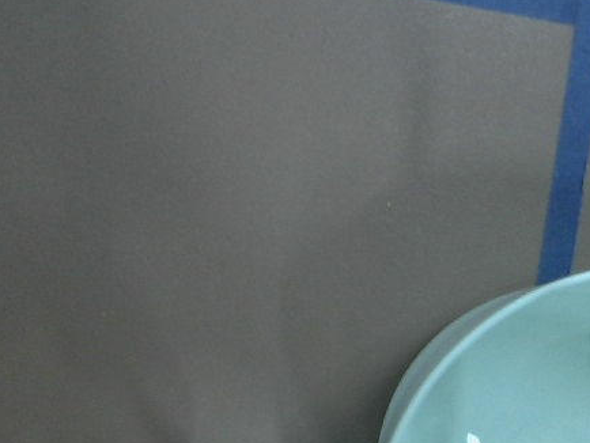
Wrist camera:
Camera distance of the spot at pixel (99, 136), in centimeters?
16.9 centimeters
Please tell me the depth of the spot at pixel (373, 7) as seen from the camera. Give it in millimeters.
171 millimeters
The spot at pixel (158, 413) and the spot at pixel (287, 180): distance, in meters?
0.072 meters
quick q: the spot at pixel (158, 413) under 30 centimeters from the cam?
Yes
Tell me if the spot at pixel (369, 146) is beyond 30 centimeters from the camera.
No
